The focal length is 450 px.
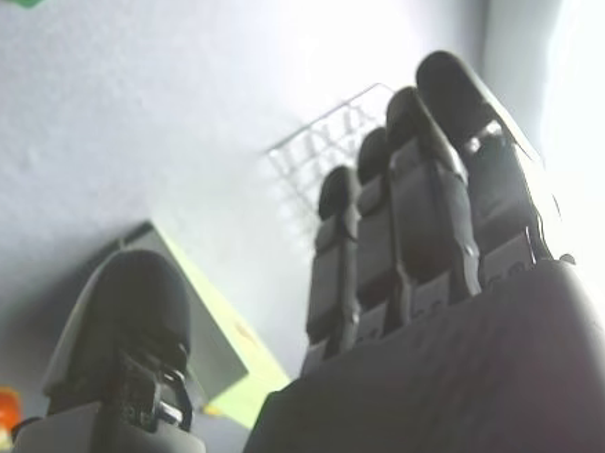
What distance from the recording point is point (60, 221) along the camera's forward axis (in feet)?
1.06

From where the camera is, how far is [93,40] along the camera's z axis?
0.883 ft

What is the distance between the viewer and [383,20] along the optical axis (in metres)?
0.36

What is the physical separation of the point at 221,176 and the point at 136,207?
0.07 meters

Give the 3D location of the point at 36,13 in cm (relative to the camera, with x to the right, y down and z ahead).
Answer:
(-13.2, -10.6, 24.8)

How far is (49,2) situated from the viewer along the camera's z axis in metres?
0.25

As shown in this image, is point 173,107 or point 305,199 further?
point 305,199

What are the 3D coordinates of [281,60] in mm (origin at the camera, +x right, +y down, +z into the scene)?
(-14, -118, 338)

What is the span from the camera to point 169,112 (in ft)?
1.04

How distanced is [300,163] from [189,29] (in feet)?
0.47

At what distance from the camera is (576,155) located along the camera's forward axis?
0.42 m

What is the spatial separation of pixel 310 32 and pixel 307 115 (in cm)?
6.4

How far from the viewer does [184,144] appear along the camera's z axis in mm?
336

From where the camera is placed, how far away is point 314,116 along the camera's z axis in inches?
15.14

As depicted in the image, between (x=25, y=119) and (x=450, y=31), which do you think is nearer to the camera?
(x=25, y=119)

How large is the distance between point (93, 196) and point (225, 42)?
0.445 feet

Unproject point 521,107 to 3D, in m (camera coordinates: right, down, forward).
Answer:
(0.221, -0.121, 0.450)

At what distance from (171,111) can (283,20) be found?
0.319ft

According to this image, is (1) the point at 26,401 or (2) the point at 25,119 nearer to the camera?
(2) the point at 25,119

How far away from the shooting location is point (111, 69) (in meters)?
0.28

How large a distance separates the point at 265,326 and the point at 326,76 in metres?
0.30
